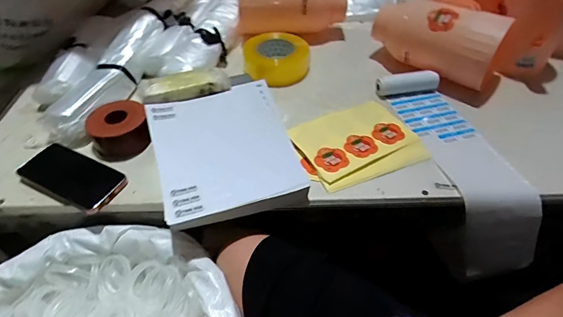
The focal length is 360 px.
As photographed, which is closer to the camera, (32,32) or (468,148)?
(468,148)

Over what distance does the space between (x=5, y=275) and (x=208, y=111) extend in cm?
38.2

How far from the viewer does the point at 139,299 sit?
1.684 ft

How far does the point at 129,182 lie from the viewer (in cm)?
56.6

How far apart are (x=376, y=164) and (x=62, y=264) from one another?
503 millimetres

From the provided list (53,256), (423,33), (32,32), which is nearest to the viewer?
(53,256)

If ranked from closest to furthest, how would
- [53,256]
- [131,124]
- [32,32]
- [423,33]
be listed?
[53,256] → [131,124] → [423,33] → [32,32]

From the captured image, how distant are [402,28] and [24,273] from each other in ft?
2.443

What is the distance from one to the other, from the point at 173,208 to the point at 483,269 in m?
0.498

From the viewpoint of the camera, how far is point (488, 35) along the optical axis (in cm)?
65.1

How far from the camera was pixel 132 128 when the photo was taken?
593 millimetres

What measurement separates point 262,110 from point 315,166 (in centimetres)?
14.4

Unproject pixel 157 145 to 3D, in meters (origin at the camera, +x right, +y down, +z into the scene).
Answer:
(-0.200, -0.020, 0.587)

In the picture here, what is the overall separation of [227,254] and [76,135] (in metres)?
0.329

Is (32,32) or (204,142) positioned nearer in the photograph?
(204,142)

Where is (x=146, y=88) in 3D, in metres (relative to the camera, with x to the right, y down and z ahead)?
(-0.239, -0.124, 0.643)

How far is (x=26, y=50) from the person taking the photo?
81.0 centimetres

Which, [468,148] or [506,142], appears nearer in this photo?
[468,148]

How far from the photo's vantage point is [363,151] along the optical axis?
599mm

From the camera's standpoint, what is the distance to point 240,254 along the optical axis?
0.516 meters

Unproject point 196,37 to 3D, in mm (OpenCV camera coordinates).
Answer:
(-178, -253, 763)

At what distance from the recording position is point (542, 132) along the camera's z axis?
0.711 m

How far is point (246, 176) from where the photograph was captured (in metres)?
0.591
